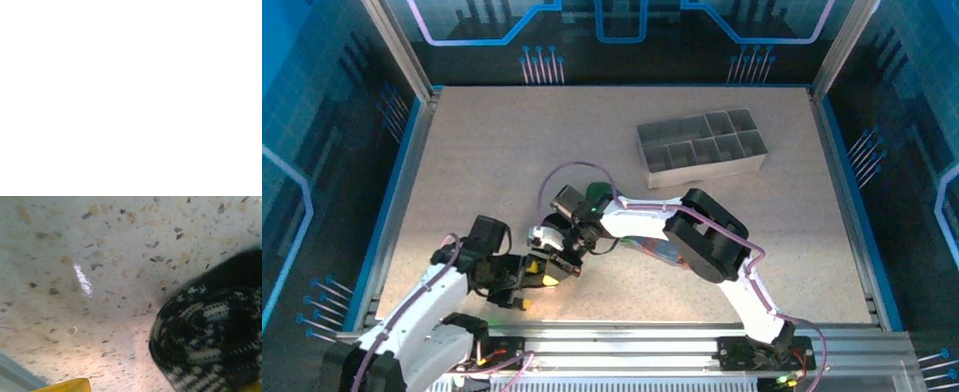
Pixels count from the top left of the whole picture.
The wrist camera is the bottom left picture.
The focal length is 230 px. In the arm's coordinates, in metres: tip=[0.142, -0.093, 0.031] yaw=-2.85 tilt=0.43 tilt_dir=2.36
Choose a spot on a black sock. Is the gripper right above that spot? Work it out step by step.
Black sock: at (217, 349)
Where the gripper would land: (151, 342)
Gap right in the image ≈ 0.019 m
Gap up in the image ≈ 0.026 m, ignoring height (the point only appears below the landing spot because of the viewpoint)
Image right, in the arm's axes = (cos(yaw), sin(yaw)) = (cos(-2.85), sin(-2.85)) = (-0.958, -0.287)
Image up, in the arm's axes = (-sin(yaw), cos(yaw)) = (0.287, -0.958)
Move = gap right * image right + gap up * image up = 0.019 * (-0.958, -0.287) + 0.026 * (0.287, -0.958) = (-0.011, -0.030) m
New position = tip + move = (0.142, -0.093) + (-0.011, -0.030) = (0.131, -0.123) m
Distance to move = sqrt((-0.011)^2 + (-0.030)^2) = 0.032 m
Lined up (within 0.02 m)? 0.032 >= 0.02, so no
